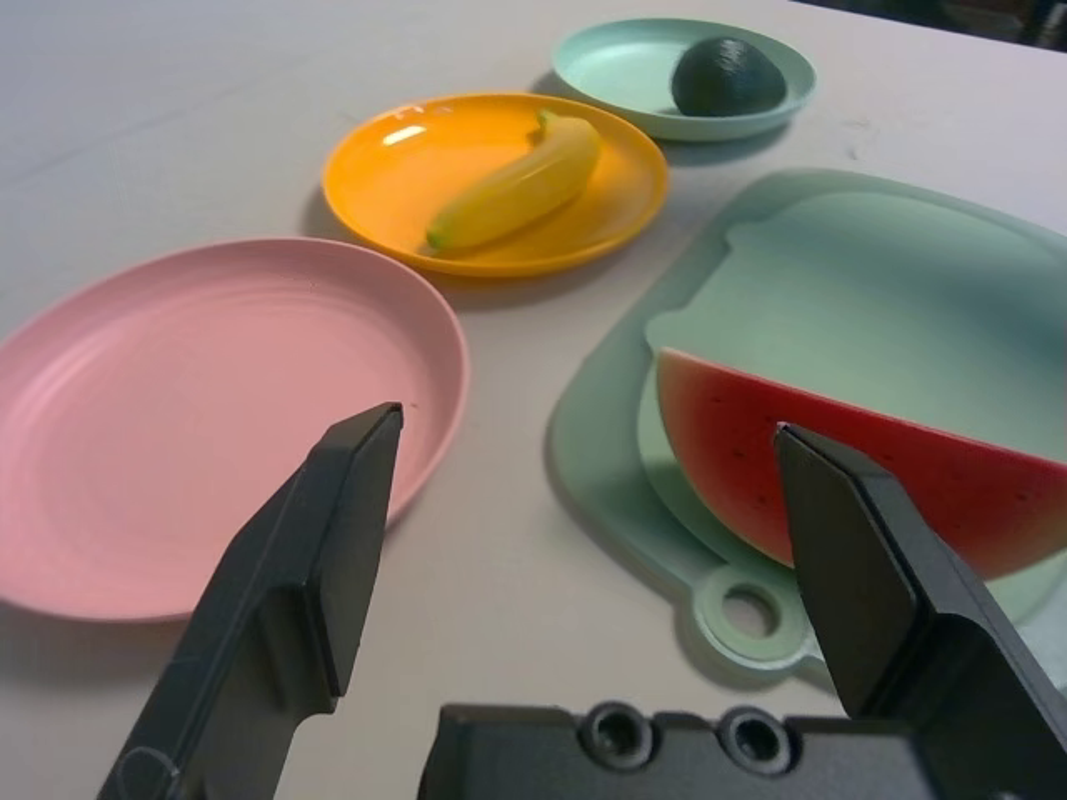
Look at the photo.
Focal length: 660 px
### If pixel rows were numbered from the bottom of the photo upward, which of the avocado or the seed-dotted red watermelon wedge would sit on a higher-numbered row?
the avocado

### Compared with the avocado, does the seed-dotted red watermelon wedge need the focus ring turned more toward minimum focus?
yes

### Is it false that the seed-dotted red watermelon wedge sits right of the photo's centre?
no

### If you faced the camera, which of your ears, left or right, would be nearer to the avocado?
left

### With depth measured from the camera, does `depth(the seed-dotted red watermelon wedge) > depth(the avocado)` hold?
no

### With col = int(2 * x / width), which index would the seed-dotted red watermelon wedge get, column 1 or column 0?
column 1

